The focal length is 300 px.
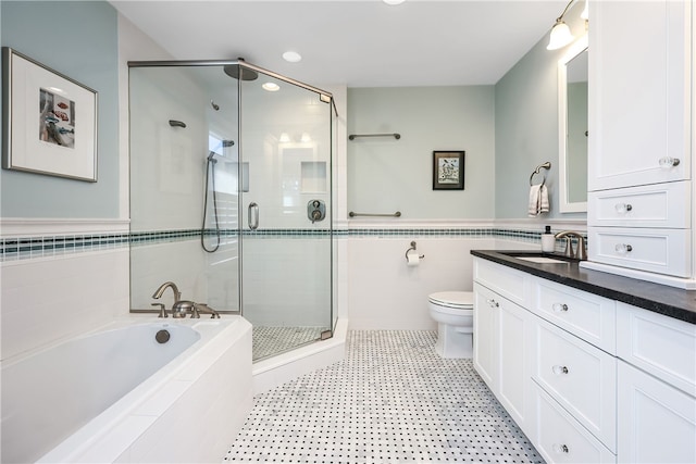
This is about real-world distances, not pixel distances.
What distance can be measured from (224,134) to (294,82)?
699 mm

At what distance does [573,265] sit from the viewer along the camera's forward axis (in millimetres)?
1444

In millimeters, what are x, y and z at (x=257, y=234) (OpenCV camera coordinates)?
(-756, 18, 2484)

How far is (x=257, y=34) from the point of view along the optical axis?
2025mm

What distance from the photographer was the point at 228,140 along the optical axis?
240 cm

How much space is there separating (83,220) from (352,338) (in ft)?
6.91

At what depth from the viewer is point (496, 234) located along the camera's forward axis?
2.80 meters

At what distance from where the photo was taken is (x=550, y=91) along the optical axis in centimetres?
202

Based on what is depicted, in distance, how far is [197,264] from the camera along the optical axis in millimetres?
2436

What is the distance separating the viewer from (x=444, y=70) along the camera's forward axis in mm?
2529

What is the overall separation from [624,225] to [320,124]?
2152 mm

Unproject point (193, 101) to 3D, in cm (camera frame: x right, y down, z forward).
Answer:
(-123, -103, 236)

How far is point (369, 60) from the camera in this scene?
2.35m

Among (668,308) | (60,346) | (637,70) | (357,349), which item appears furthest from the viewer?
(357,349)

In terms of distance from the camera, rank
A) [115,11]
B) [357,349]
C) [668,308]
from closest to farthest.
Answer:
[668,308] < [115,11] < [357,349]

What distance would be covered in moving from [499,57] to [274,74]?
1731 mm

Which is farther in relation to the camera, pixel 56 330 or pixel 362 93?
pixel 362 93

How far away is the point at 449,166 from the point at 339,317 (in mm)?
1789

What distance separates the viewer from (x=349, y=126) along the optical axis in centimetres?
288

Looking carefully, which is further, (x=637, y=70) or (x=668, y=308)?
(x=637, y=70)

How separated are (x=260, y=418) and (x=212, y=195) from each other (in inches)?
68.2

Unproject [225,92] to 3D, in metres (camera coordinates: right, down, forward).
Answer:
(-0.94, -1.07, 2.30)
